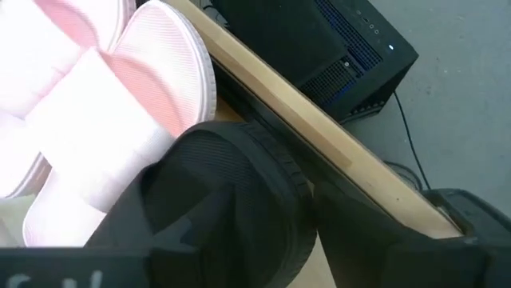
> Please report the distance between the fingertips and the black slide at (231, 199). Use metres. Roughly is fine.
0.03
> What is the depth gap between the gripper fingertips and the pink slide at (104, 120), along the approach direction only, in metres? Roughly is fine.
0.06
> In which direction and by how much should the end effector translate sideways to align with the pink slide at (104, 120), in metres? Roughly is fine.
left by 0.10
